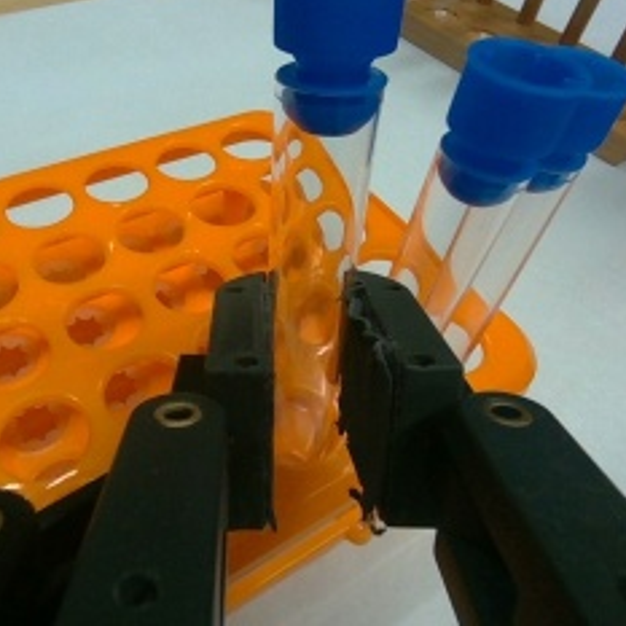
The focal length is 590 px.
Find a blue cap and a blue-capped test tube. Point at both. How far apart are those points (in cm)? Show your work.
Blue cap: at (519, 90), depth ≈ 7.3 cm
Blue-capped test tube: at (611, 90), depth ≈ 8.6 cm
Offset across the image ≈ 2.0 cm
Depth offset = 8.6 − 7.3 = 1.3 cm
Distance = √(offset across the image² + depth offset²) = √(2.0² + 1.3²) = 2.4 cm
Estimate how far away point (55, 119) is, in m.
0.27
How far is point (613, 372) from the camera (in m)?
0.20
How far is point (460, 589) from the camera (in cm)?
6.8
